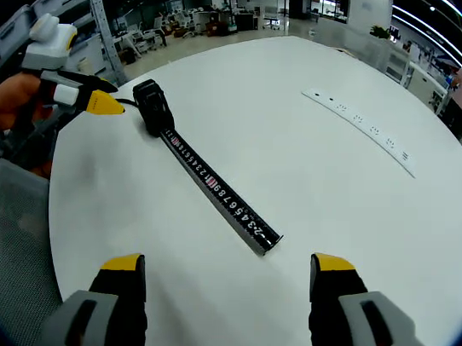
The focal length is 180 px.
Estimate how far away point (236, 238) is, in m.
0.184
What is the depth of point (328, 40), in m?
0.661
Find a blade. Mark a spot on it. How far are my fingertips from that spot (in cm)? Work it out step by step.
Where the fingertips would meet: at (235, 254), depth ≈ 12.5 cm
Blade: at (217, 188), depth ≈ 20.3 cm
Forward = object depth − fingertip depth = 20.3 − 12.5 = 7.8 cm
Right of the fingertips ≈ -1.8 cm
Down from the fingertips ≈ -4.3 cm
Total distance = √(forward² + right² + down²) = √(7.8² + (-1.8)² + (-4.3)²) = 9.1 cm
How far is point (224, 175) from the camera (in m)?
0.232
